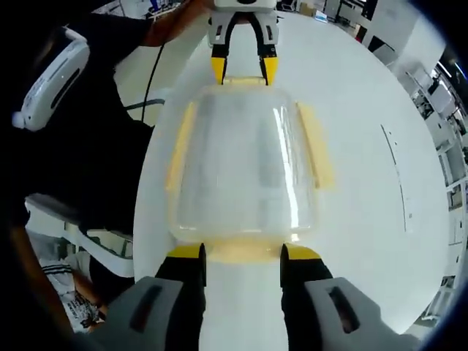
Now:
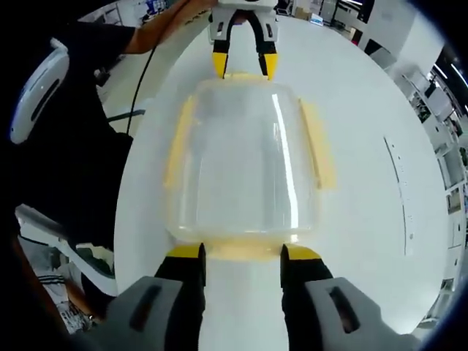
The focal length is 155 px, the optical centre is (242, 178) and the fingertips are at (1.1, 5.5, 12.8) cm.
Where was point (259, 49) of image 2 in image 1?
[259, 52]
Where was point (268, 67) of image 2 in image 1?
[268, 71]
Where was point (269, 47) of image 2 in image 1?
[269, 50]
